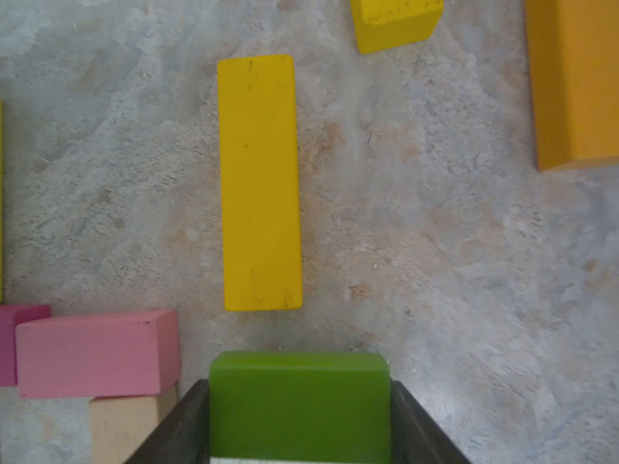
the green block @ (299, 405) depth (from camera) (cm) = 7.9
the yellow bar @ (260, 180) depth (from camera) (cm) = 9.6
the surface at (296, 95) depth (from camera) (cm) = 10.4
